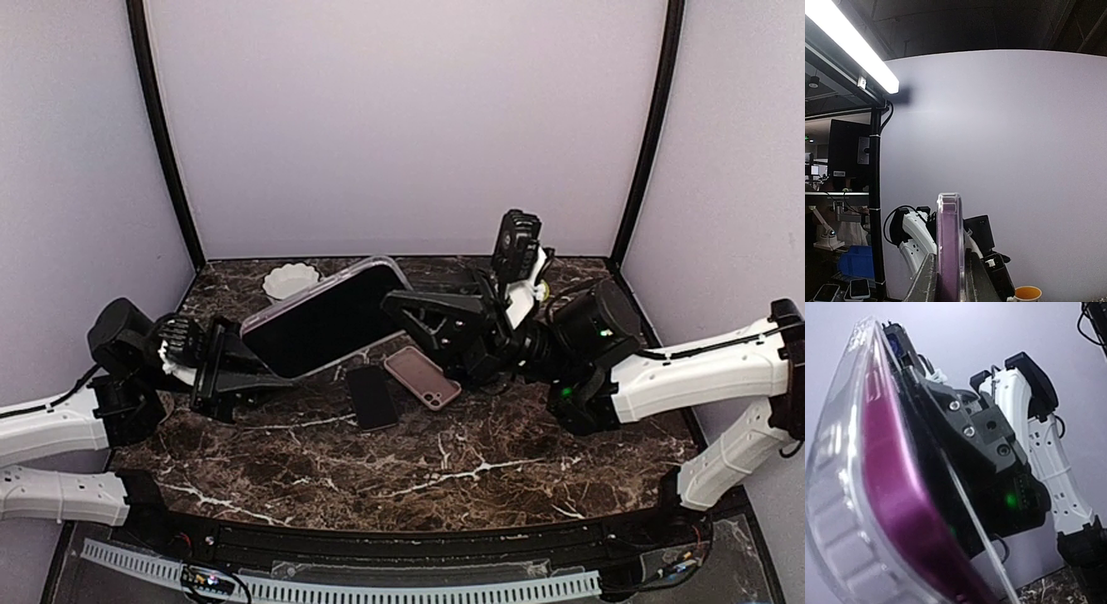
**Question:** How far does the spot at (x=1106, y=376) sit from the spot at (x=1004, y=438)? In centimeters, please. A rough figure will do. Just the number.
**Answer:** 63

**Question:** What depth does the camera see the case at (x=844, y=520) at? In centimeters, please. A rough figure will do. Just the number.
**Answer:** 5

**Question:** Given the spot at (x=836, y=600) and the spot at (x=1106, y=376), return the one farther from the camera.
**Answer:** spot at (x=836, y=600)

**Question:** So how far is the spot at (x=821, y=348) from the case at (x=844, y=520)? In centimeters, please. A rough figure will do. Just the number.
**Answer:** 85

**Question:** Let me know the depth of the spot at (x=821, y=348). In centimeters, please. A rough figure will do. Just the number.
**Answer:** 80

